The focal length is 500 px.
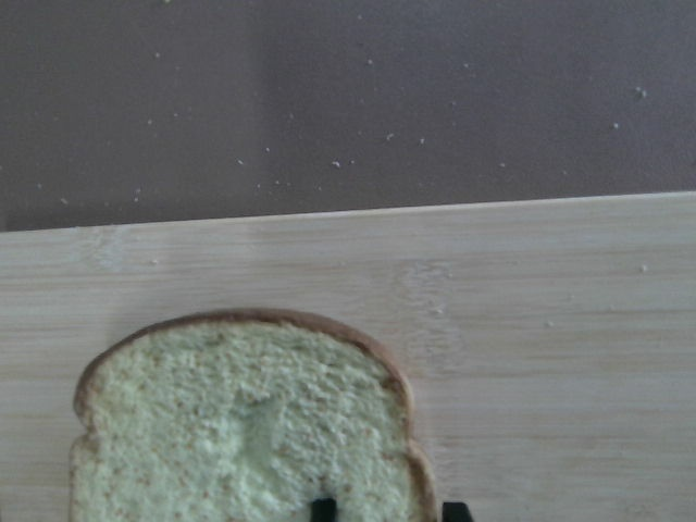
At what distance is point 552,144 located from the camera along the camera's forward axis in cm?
17.5

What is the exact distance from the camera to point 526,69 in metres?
0.176

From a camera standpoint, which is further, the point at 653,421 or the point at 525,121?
the point at 525,121

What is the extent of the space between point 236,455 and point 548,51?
172 millimetres

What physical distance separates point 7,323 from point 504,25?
0.685 feet

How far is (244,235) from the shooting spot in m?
0.174

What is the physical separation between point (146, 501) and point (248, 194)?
0.360ft

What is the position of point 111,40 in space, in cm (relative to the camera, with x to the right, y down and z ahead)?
(-9.3, -8.5, 19.6)

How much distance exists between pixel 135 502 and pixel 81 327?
63 mm

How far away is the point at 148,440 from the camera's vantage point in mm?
162

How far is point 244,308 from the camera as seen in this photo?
0.559 feet

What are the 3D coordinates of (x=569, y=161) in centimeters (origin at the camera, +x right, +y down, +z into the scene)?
(7.6, -3.4, 17.4)

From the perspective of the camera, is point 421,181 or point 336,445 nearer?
point 336,445

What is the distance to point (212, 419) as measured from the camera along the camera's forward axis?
0.159 meters

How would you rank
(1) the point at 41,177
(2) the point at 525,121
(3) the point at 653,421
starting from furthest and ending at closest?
(1) the point at 41,177
(2) the point at 525,121
(3) the point at 653,421

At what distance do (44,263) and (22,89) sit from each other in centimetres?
7.5

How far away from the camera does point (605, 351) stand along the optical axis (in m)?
0.157

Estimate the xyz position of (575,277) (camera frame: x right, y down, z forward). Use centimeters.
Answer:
(7.2, 0.6, 15.9)

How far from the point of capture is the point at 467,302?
0.535 feet

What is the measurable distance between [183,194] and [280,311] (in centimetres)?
6.3

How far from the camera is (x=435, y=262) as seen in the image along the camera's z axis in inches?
6.50

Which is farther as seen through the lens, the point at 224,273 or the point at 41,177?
the point at 41,177

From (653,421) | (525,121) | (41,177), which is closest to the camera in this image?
(653,421)
